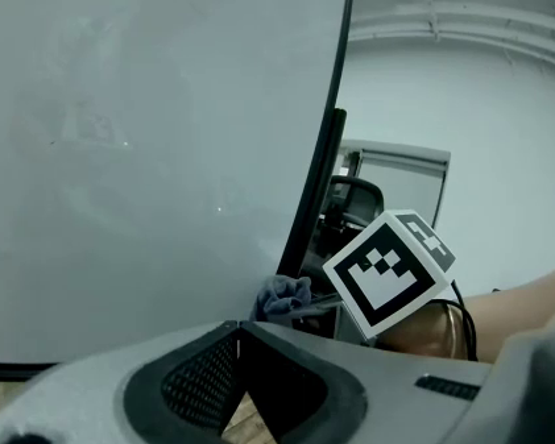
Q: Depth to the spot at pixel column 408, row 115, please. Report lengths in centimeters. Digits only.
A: 142.0
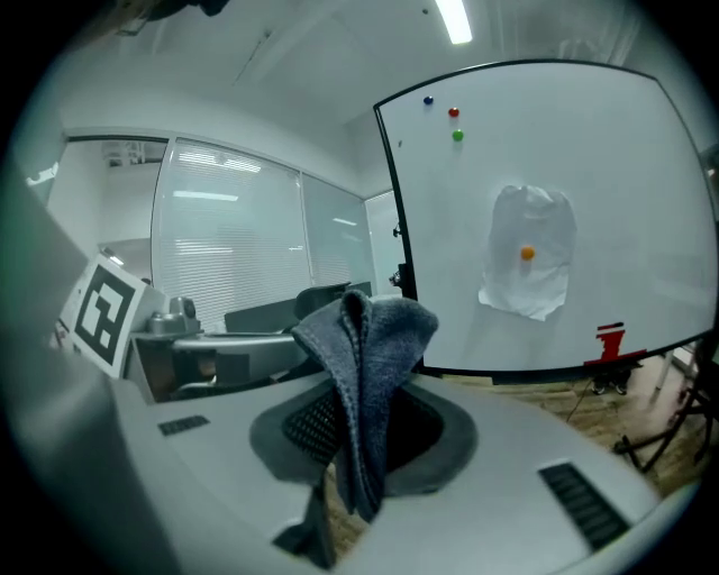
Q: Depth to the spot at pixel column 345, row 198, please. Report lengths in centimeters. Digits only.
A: 223.2
